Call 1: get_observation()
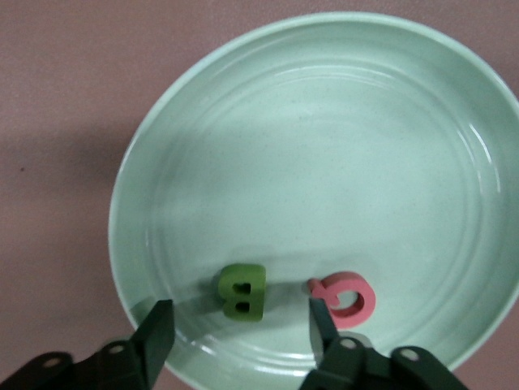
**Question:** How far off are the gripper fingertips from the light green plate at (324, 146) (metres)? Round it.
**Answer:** 0.09 meters

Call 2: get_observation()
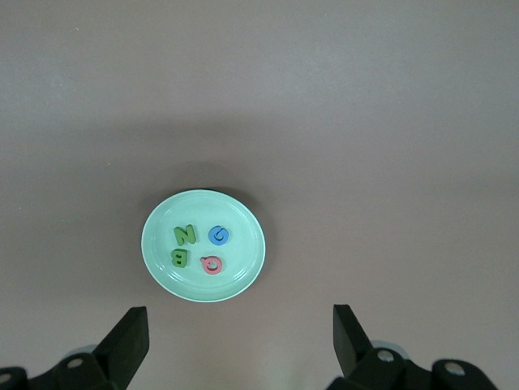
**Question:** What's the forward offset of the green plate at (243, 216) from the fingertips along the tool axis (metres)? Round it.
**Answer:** 0.34 meters

